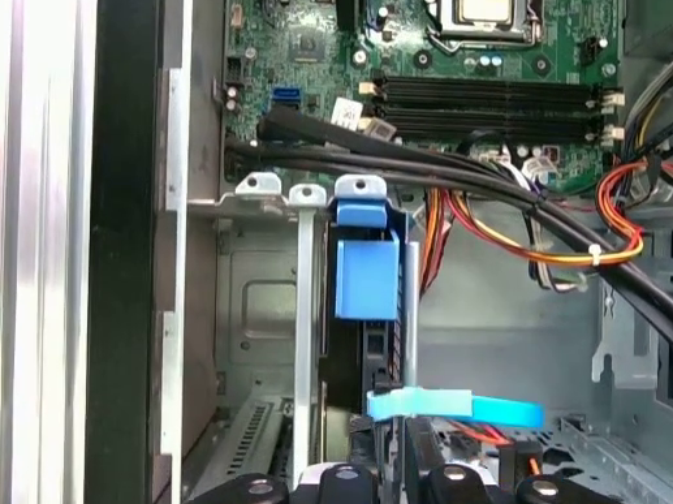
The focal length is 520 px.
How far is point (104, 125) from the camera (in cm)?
15.3
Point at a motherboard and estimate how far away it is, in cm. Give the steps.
Location: (448, 30)
Edge pixels: (225, 39), (618, 54)
Size in the image = sqrt((618 - 225)^2 + (54 - 39)^2) = 393 px
Physical size ≈ 24.7 cm
Depth = focal length * physical size / size in the image = 520 * 24.7 / 393 = 32.7 cm
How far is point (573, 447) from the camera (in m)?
0.298
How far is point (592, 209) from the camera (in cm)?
29.2
